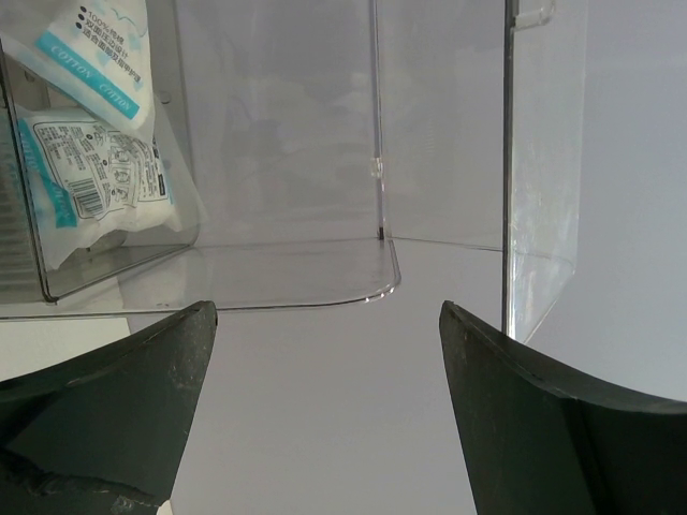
the spot at pixel column 447, row 78 observed depth: 31.3 cm
sensor-to-spot at pixel column 424, row 430 distance: 58.6 cm
range to the spot at pixel column 346, row 425: 58.8 cm
the spot at pixel column 617, row 241 observed depth: 38.1 cm
the spot at pixel column 640, row 289 depth value: 38.9 cm
the spot at pixel column 234, row 398 depth (from camera): 57.9 cm
the spot at pixel column 91, row 243 z distance from camera: 23.1 cm
